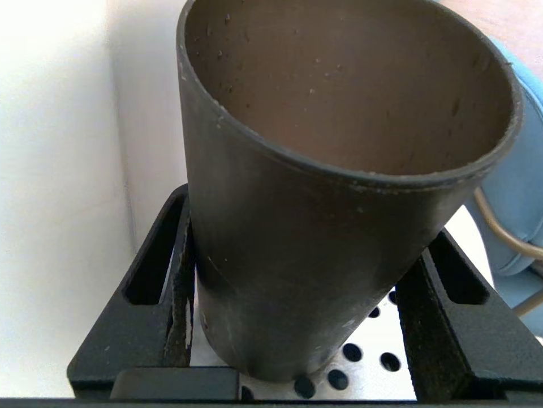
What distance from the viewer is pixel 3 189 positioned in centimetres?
7.4

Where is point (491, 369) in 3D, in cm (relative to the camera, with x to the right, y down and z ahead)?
(5.2, 3.9, 8.8)

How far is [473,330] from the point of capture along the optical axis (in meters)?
0.098

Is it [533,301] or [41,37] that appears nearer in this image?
[41,37]

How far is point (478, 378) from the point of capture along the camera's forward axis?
0.086m

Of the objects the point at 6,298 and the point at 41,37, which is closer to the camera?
the point at 41,37

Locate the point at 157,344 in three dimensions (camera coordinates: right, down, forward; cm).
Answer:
(-2.9, 3.6, 9.3)

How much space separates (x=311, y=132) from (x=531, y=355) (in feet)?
0.347

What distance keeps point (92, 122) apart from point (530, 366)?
0.117 m

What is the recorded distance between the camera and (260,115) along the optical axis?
5.96 inches

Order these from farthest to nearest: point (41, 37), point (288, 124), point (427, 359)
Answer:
point (288, 124)
point (427, 359)
point (41, 37)

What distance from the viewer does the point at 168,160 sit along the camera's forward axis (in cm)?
11.4

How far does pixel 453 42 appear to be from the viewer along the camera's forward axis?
0.116m

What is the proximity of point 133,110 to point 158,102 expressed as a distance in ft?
0.038

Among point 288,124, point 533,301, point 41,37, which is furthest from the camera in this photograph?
point 533,301

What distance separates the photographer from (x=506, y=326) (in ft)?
0.328

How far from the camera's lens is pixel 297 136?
0.523 ft

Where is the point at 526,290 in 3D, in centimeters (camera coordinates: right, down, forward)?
(46.2, 15.7, 68.3)

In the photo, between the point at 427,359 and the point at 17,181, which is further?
the point at 427,359

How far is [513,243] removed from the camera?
1.982 feet

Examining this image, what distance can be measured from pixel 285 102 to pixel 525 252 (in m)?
0.605

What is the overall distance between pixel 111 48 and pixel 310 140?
99mm

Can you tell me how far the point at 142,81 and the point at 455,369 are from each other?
0.106 meters
